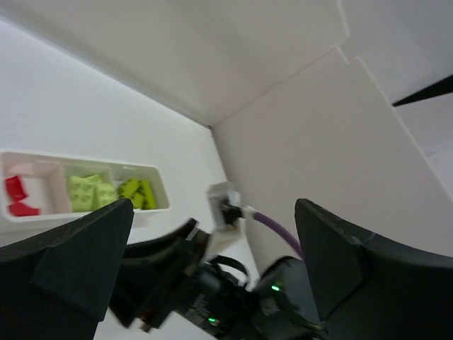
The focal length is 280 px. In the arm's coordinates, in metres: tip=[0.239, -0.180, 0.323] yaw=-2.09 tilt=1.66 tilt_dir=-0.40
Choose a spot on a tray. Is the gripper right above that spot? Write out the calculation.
Tray: pixel (159, 185)
Going straight down, the gripper lands: left of the picture
Gap right in the picture ≈ 0.140 m
Gap up in the picture ≈ 0.298 m
Picture right, in the arm's axes = (cos(yaw), sin(yaw)) = (cos(-2.09), sin(-2.09)) = (-0.496, -0.868)
Picture up, in the arm's axes = (-sin(yaw), cos(yaw)) = (0.868, -0.496)
Move = gap right * picture right + gap up * picture up = 0.140 * (-0.496, -0.868) + 0.298 * (0.868, -0.496) = (0.189, -0.269) m
Target = tip + move = (0.239, -0.180) + (0.189, -0.269) = (0.428, -0.449) m
Distance to move = sqrt(0.189^2 + (-0.269)^2) = 0.329 m
Lined up (within 0.02 m)? 0.329 >= 0.02, so no
